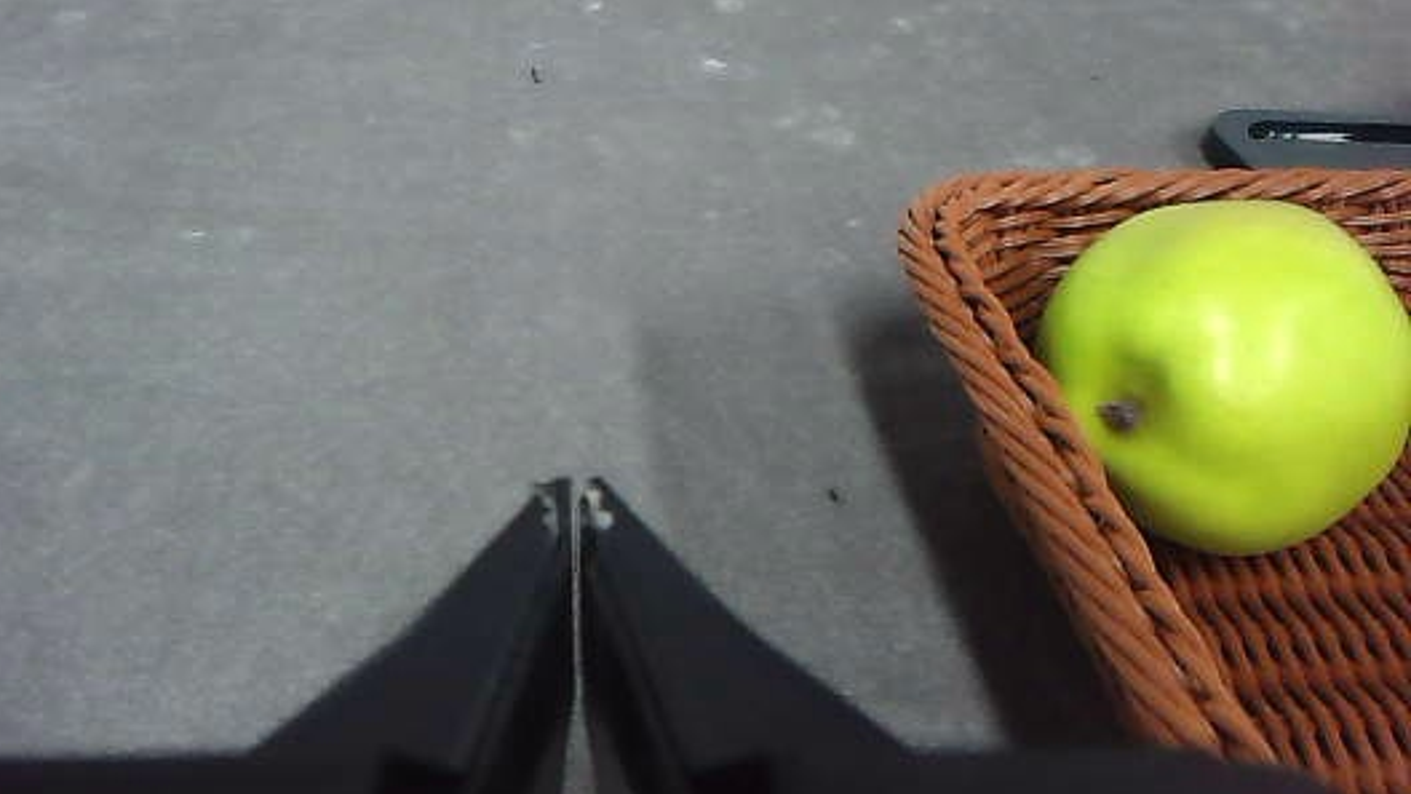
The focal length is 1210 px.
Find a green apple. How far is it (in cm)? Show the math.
Location: (1227, 370)
Edges: (1143, 212), (1336, 520)
Size in pixels = sqrt((1336 - 1143)**2 + (520 - 212)**2) = 363 px
Actual size ~ 7.1 cm
Distance from the camera = focal length * actual size / size in pixels = 1210 * 7.1 / 363 = 23.7 cm
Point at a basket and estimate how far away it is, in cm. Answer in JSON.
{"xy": [1008, 410], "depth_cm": 23.0}
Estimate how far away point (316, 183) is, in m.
0.427
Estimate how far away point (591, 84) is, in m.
0.500
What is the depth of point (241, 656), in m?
0.258
